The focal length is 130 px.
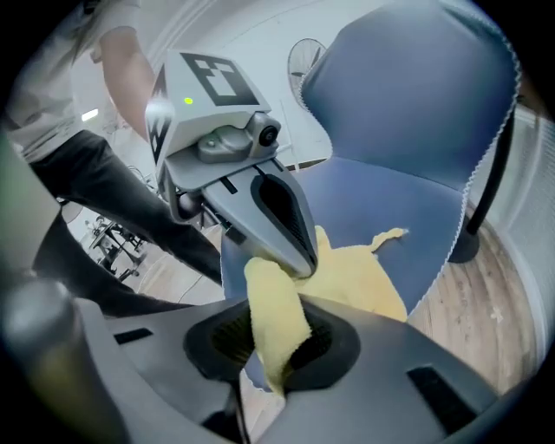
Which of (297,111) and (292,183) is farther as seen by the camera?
(297,111)

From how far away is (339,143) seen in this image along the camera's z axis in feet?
1.023

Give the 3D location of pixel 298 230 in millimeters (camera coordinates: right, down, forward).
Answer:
(18, 4, 113)

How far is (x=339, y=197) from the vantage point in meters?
0.220

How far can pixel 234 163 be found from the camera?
3.42 inches

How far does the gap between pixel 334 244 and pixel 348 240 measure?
18 mm

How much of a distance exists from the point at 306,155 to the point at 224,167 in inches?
72.96

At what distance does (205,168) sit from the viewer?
75 millimetres

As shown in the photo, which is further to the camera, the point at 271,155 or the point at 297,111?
the point at 297,111

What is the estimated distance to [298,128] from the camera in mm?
1420

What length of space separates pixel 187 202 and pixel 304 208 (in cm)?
10.1

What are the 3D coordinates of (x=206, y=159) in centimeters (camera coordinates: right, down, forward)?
(-4.6, -4.3, 7.4)

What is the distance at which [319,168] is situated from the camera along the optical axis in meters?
0.347

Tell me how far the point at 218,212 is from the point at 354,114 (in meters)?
0.350

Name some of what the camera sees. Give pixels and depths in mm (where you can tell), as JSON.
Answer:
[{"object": "cloth", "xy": [347, 273], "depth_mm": 116}, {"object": "seat", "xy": [381, 204], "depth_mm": 167}, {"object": "blue backrest", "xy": [416, 96]}]

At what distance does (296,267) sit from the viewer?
96 mm

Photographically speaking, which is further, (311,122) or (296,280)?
(311,122)

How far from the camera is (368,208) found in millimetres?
174
